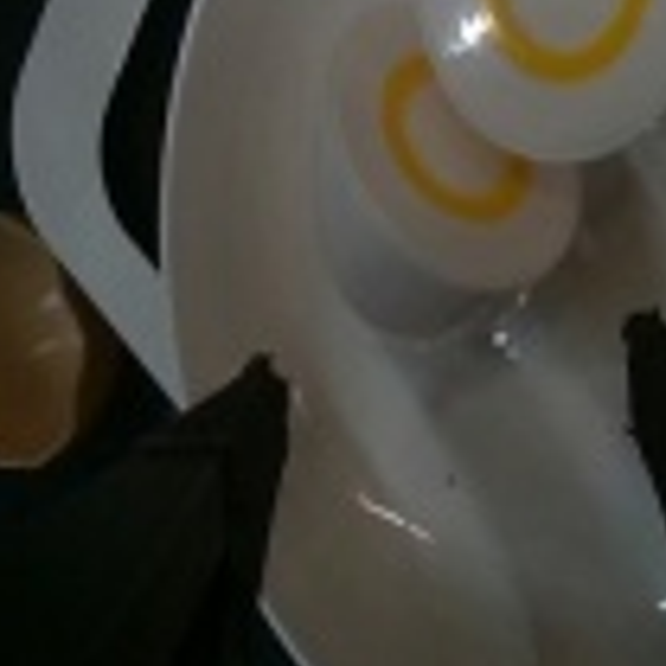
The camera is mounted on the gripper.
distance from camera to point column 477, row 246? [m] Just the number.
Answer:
0.143
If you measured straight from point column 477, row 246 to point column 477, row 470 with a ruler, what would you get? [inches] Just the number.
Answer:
1.5
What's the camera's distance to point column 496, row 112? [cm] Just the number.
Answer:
13.8
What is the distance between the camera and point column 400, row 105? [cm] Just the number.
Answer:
14.5
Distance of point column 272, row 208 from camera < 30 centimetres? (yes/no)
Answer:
Yes
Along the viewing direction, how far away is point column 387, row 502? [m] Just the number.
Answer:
0.171
